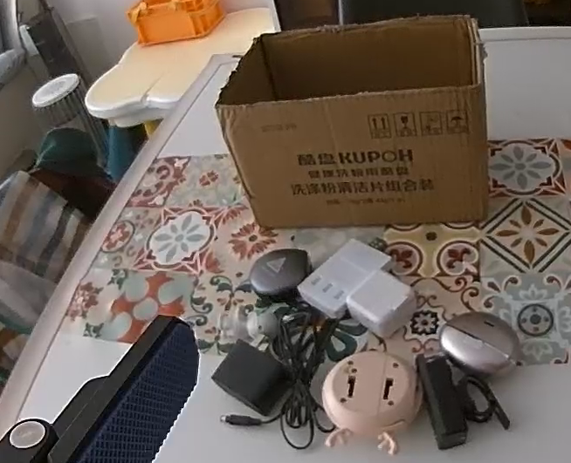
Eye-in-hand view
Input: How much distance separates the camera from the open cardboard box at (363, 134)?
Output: 44.3cm
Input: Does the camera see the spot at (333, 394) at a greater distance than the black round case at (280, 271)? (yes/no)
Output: no
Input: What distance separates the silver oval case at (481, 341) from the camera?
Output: 36.8cm
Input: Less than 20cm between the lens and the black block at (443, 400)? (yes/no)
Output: no
